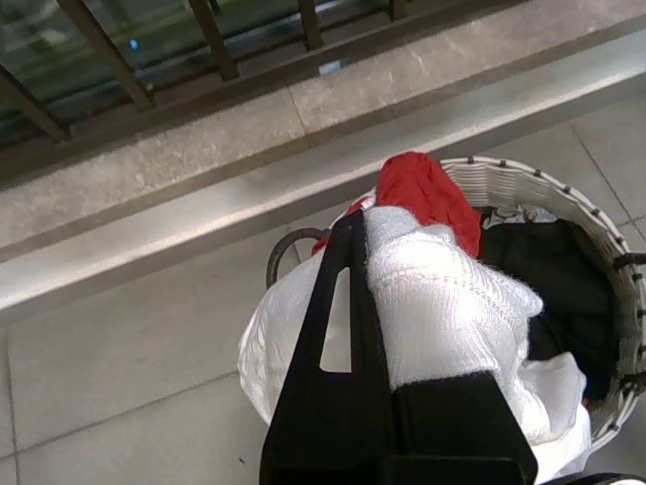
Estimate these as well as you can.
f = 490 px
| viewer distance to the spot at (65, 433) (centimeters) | 89 |
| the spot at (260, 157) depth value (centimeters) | 73 |
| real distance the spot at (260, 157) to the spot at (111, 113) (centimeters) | 22 |
